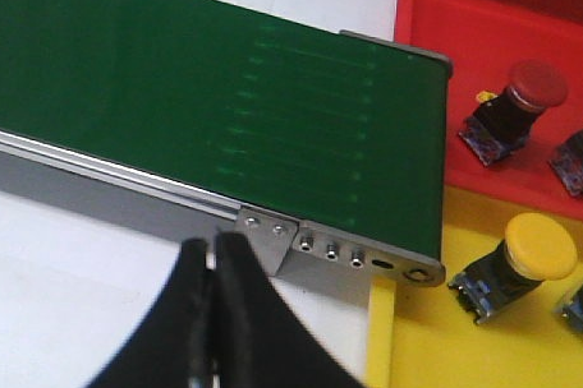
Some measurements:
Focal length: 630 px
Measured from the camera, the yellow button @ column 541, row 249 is 34 centimeters away.
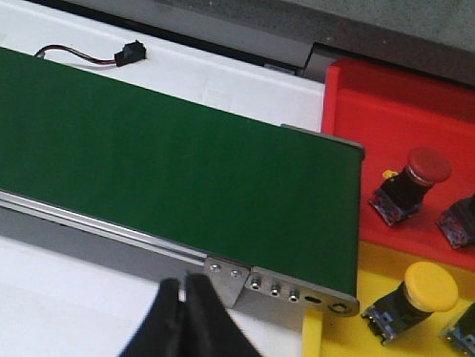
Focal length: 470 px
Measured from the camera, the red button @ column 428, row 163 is 41 centimeters away.
